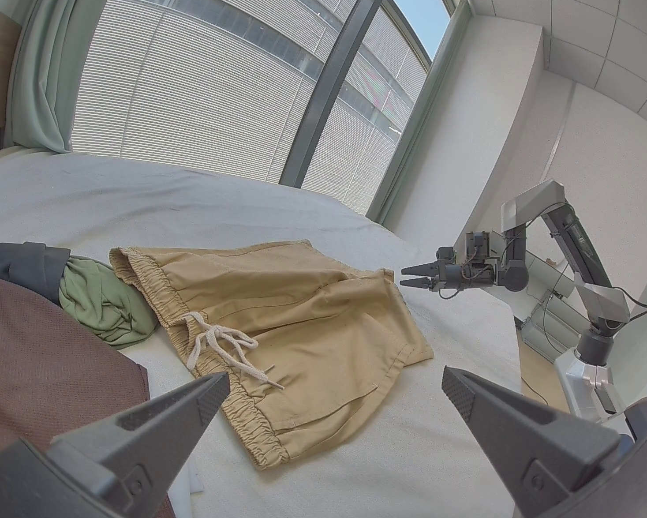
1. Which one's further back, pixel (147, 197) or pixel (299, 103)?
Of pixel (147, 197) and pixel (299, 103), the more remote from the camera is pixel (299, 103).
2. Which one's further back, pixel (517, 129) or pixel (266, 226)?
Of pixel (517, 129) and pixel (266, 226), the more remote from the camera is pixel (517, 129).
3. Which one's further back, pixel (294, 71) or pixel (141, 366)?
Of pixel (294, 71) and pixel (141, 366), the more remote from the camera is pixel (294, 71).
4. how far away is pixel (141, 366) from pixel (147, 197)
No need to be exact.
distance from pixel (147, 197) to pixel (141, 366) is roughly 500 mm
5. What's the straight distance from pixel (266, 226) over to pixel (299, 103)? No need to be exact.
Pixel (266, 226) and pixel (299, 103) are 1140 mm apart.
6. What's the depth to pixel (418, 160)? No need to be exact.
Along the camera's viewing axis, pixel (418, 160) is 2002 mm out.
